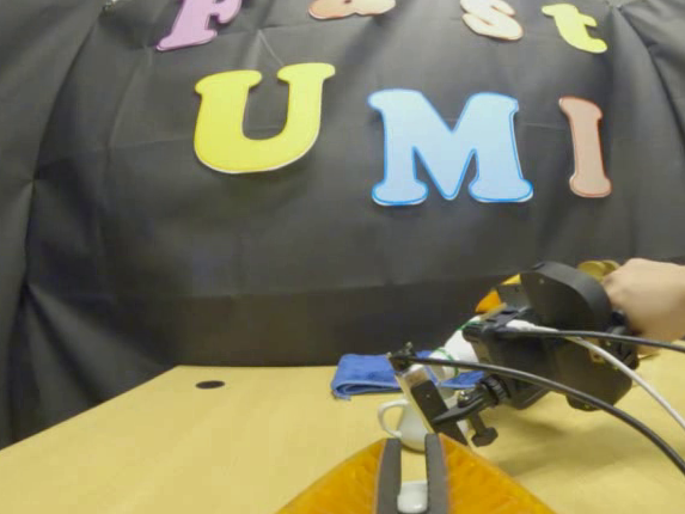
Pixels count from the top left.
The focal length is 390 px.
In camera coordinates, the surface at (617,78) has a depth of 84.4 centimetres.
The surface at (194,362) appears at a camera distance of 84.4 centimetres.
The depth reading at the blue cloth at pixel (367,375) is 63.2 centimetres.
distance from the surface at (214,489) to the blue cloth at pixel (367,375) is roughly 37.5 centimetres
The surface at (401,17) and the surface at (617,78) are 70.8 centimetres apart.
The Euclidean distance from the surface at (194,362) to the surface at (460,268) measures 67.4 centimetres.
